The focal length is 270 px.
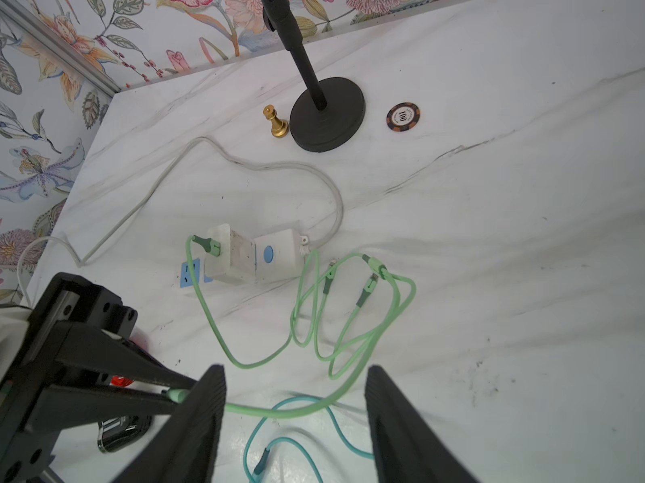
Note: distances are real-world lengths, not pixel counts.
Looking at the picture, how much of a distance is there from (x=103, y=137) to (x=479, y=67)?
784 mm

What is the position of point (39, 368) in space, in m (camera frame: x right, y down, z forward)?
(-0.145, 0.061, 0.125)

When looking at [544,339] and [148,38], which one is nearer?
[544,339]

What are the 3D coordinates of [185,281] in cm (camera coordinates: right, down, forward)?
(-19.1, 5.2, 35.7)

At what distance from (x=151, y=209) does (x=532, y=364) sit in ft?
1.834

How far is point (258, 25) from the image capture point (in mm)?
472

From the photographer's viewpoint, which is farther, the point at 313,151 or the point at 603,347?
the point at 313,151

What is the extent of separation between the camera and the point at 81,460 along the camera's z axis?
360mm

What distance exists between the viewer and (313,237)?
34.7 cm

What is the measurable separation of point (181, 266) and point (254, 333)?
0.555 ft

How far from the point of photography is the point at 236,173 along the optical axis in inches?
16.68

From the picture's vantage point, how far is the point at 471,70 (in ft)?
1.127

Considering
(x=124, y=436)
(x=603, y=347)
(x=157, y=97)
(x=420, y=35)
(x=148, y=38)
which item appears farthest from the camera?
(x=157, y=97)

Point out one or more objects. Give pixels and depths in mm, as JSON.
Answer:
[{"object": "white adapter", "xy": [226, 250], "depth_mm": 280}, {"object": "white power strip", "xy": [277, 255], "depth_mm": 321}]

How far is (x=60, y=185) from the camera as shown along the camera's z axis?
618 mm

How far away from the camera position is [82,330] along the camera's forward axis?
0.137 meters

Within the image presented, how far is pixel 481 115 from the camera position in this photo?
1.060 feet

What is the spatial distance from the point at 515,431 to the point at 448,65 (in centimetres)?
36.9
